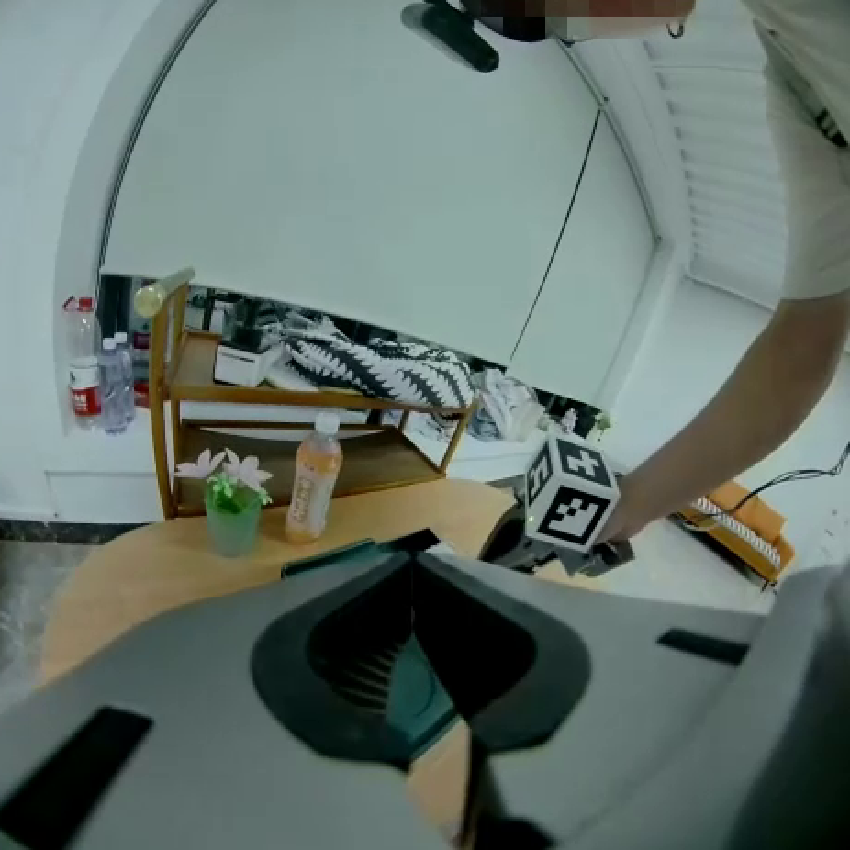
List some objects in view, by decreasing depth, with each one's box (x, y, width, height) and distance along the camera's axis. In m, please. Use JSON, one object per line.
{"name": "black and white cloth", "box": [281, 329, 194, 79], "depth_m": 0.500}
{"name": "wooden shelf rack", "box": [149, 285, 326, 235], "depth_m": 0.394}
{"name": "pink flower potted plant", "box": [176, 450, 96, 106], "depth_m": 0.328}

